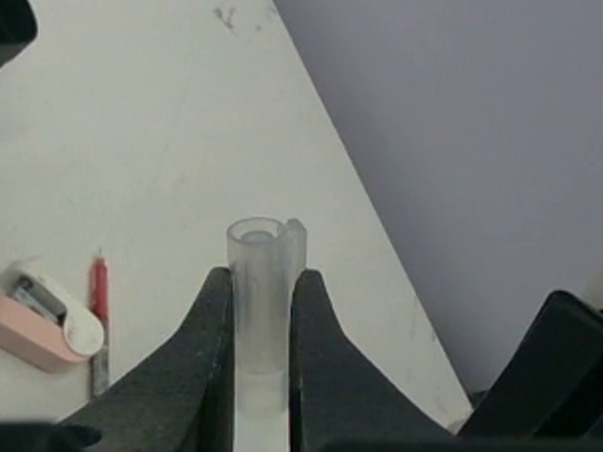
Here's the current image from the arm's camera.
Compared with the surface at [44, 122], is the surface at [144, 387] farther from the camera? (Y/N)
N
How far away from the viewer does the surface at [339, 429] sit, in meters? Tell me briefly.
Roughly 0.081 meters from the viewpoint.
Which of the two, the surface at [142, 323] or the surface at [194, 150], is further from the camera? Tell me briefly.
The surface at [194, 150] is the farther one.
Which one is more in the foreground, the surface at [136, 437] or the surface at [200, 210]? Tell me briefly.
The surface at [136, 437] sits closer.
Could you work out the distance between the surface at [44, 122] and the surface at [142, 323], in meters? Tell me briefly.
0.146 meters
